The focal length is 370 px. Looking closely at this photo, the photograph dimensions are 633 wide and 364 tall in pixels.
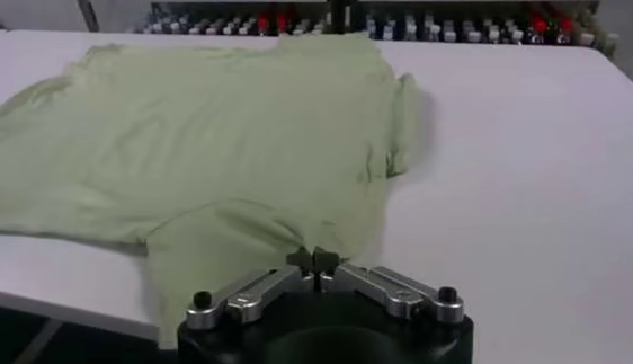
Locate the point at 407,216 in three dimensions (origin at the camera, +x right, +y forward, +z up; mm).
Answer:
(84, 350, -32)

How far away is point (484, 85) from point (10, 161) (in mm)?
630

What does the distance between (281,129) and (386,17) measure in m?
1.238

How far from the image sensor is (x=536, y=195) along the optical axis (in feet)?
1.191

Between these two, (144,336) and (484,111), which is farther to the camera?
(484,111)

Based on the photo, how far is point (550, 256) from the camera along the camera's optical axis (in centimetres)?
31.0

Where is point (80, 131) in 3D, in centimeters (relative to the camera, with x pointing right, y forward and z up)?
(-31.1, 47.3, 6.7)

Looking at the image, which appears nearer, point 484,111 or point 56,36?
point 484,111

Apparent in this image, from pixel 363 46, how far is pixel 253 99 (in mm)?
241

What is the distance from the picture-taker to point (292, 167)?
402 millimetres

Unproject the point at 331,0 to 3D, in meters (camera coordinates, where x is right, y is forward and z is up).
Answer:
(0.050, 1.242, 0.609)

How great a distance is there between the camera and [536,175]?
1.267 ft

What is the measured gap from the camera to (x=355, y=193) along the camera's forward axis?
37.1 cm

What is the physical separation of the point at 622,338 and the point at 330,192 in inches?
9.60

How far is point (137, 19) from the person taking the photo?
162.5 cm

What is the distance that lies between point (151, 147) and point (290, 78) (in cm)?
23.0

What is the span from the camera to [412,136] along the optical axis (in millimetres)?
443

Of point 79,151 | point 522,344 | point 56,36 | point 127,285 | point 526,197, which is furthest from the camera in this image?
point 56,36

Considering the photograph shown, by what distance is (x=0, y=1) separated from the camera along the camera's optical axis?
2.225 meters

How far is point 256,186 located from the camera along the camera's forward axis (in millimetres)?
381

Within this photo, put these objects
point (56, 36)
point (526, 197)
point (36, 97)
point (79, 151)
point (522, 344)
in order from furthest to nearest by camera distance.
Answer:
point (56, 36)
point (36, 97)
point (79, 151)
point (526, 197)
point (522, 344)

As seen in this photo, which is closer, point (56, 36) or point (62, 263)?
point (62, 263)

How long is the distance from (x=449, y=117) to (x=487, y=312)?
0.271 meters
